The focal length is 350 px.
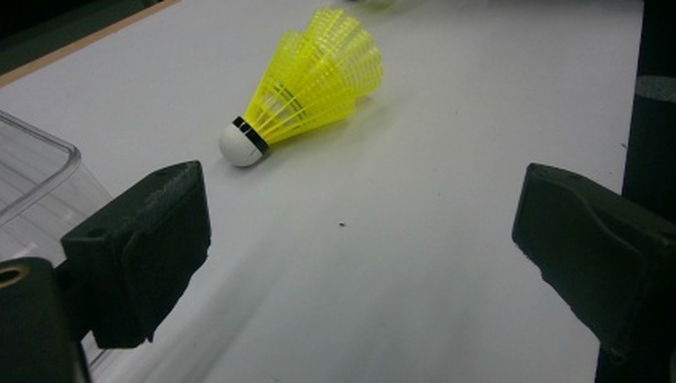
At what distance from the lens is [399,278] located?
154 mm

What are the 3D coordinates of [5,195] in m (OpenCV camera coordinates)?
(-0.202, 0.002, 0.209)

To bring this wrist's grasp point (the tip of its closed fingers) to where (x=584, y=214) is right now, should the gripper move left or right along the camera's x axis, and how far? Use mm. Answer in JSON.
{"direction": "right", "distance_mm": 40}

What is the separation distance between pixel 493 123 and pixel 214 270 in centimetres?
18.6

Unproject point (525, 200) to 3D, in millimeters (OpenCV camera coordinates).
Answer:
(47, 2, 87)

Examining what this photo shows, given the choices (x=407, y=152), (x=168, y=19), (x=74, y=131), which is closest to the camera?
(x=407, y=152)

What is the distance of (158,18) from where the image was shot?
42.6 centimetres

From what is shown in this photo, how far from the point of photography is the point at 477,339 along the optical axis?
13.3 centimetres

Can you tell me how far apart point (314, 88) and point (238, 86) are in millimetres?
107

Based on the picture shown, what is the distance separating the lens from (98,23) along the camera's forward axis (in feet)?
4.88

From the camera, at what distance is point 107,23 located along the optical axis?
1.52 m

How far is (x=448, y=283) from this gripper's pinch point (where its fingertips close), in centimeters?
6.6

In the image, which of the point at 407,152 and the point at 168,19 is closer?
the point at 407,152

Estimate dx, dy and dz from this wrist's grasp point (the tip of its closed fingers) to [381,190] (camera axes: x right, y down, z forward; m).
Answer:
(0.014, -0.003, 0.079)

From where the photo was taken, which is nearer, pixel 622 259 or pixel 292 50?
pixel 622 259

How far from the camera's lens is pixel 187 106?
0.28 metres

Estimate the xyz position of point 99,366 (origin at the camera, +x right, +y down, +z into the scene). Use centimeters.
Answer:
(-9.9, 7.2, 14.2)

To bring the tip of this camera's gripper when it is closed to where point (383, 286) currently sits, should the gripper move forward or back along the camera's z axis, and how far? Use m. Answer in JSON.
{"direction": "forward", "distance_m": 0.041}

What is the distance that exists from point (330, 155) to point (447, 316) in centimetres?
11.6

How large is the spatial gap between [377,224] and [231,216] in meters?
0.08

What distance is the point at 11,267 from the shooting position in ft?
0.21

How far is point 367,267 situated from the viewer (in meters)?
0.16

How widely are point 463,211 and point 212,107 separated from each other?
0.20m

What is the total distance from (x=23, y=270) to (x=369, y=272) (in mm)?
121

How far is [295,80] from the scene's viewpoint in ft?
0.68

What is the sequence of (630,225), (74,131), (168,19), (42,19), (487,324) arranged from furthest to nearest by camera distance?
(42,19) → (168,19) → (74,131) → (487,324) → (630,225)
